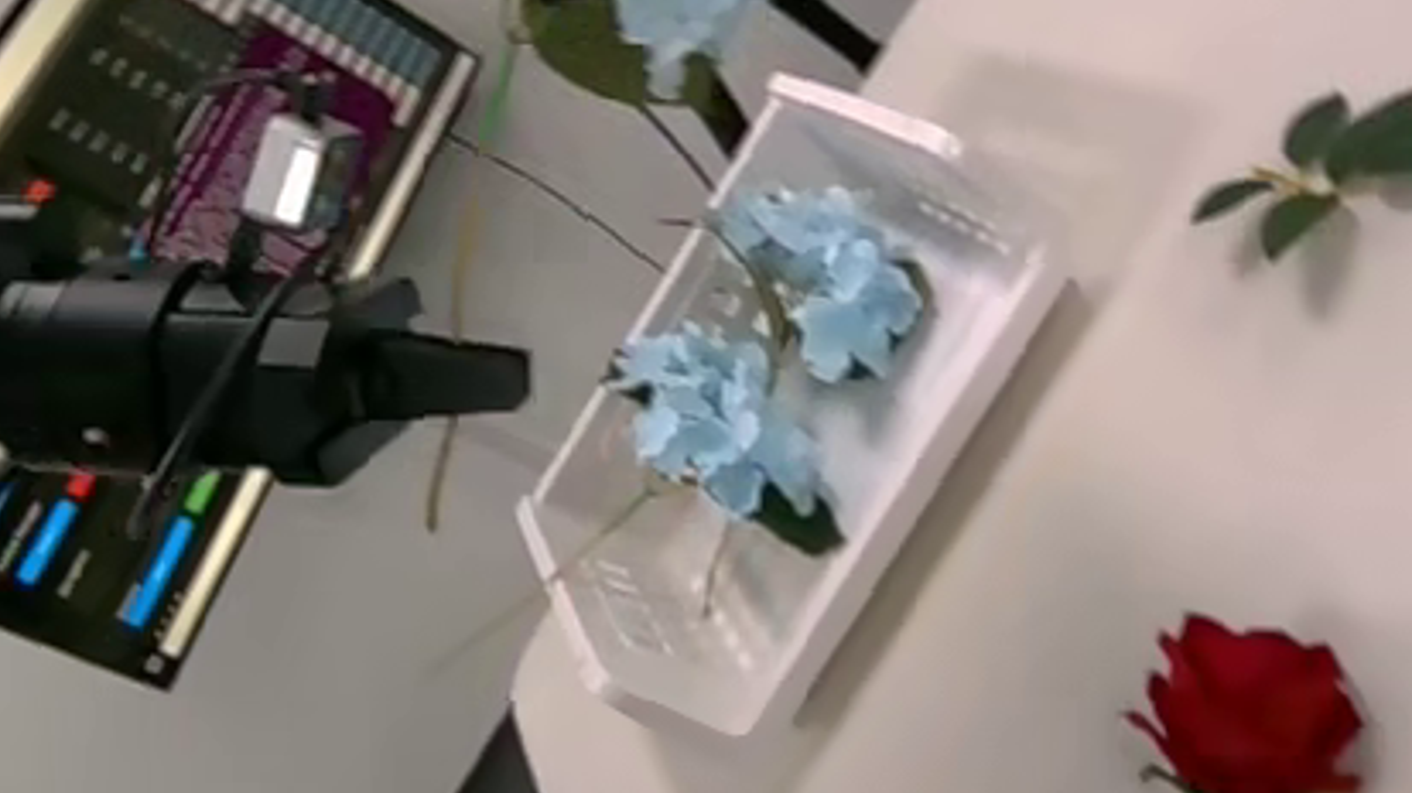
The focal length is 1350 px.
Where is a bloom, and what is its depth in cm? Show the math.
Pixel: (1222, 716)
Edge pixels: (1150, 700), (1355, 739)
Apparent span = sqrt((1355 - 1150)^2 + (739 - 700)^2) = 209 px
Real span ≈ 7.2 cm
Depth = focal length * real span / apparent span = 1350 * 7.2 / 209 = 46.5 cm
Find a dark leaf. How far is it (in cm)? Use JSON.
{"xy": [1290, 220], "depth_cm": 61.7}
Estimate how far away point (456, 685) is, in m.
2.75
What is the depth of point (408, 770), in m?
2.76
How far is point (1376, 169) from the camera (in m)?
0.61
